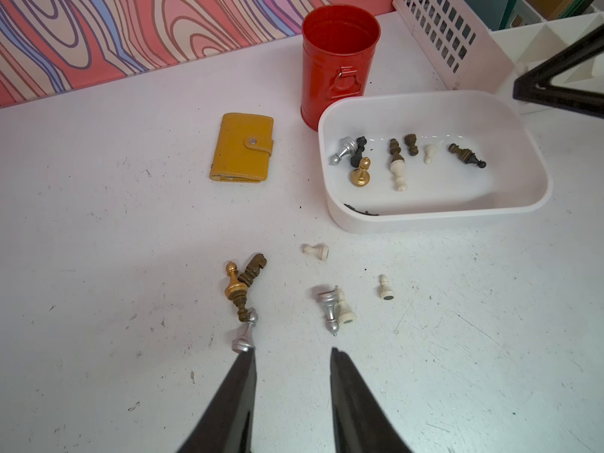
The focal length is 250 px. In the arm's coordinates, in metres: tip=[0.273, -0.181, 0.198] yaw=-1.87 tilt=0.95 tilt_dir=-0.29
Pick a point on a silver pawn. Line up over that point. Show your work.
Silver pawn: at (328, 299)
Where the gripper would land: (291, 364)
Gap right in the picture ≈ 0.040 m
Gap up in the picture ≈ 0.057 m
Picture right, in the arm's axes = (cos(yaw), sin(yaw)) = (cos(-1.87), sin(-1.87)) = (-0.295, -0.956)
Picture up, in the arm's axes = (-sin(yaw), cos(yaw)) = (0.956, -0.295)
Move = gap right · picture right + gap up · picture up = 0.040 · (-0.295, -0.956) + 0.057 · (0.956, -0.295) = (0.043, -0.055) m
New position = tip + move = (0.273, -0.181) + (0.043, -0.055) = (0.316, -0.236) m
Length of the move = √(0.043² + (-0.055)²) = 0.070 m
Lined up to begin with (within 0.02 m)? 0.070 ≥ 0.02, so no
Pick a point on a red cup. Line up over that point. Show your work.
Red cup: at (340, 30)
Where the gripper would land: (291, 364)
Gap right in the picture ≈ 0.068 m
Gap up in the picture ≈ 0.374 m
Picture right, in the arm's axes = (cos(yaw), sin(yaw)) = (cos(-1.87), sin(-1.87)) = (-0.295, -0.956)
Picture up, in the arm's axes = (-sin(yaw), cos(yaw)) = (0.956, -0.295)
Move = gap right · picture right + gap up · picture up = 0.068 · (-0.295, -0.956) + 0.374 · (0.956, -0.295) = (0.337, -0.175) m
New position = tip + move = (0.273, -0.181) + (0.337, -0.175) = (0.610, -0.356) m
Length of the move = √(0.337² + (-0.175)²) = 0.380 m
Lined up to begin with (within 0.02 m)? 0.380 ≥ 0.02, so no
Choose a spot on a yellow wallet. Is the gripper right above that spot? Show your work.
Yellow wallet: at (245, 145)
Where the gripper would land: (291, 364)
Gap right in the picture ≈ -0.064 m
Gap up in the picture ≈ 0.256 m
Picture right, in the arm's axes = (cos(yaw), sin(yaw)) = (cos(-1.87), sin(-1.87)) = (-0.295, -0.956)
Picture up, in the arm's axes = (-sin(yaw), cos(yaw)) = (0.956, -0.295)
Move = gap right · picture right + gap up · picture up = -0.064 · (-0.295, -0.956) + 0.256 · (0.956, -0.295) = (0.264, -0.014) m
New position = tip + move = (0.273, -0.181) + (0.264, -0.014) = (0.537, -0.195) m
Length of the move = √(0.264² + (-0.014)²) = 0.264 m
Lined up (within 0.02 m)? 0.264 ≥ 0.02, so no
